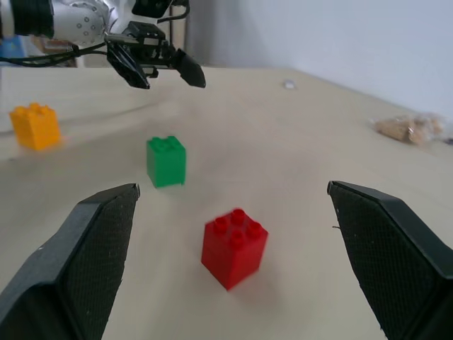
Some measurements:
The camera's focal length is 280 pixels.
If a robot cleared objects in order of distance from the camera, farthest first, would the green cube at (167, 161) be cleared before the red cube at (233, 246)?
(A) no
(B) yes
B
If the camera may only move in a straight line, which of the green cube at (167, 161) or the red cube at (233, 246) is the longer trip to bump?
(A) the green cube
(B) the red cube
A
